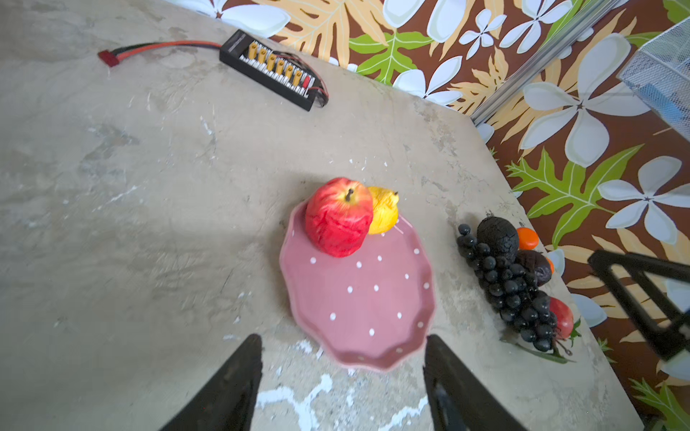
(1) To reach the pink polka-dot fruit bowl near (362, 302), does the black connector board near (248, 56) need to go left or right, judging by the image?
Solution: right
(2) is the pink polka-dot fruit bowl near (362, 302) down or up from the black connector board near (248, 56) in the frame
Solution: down
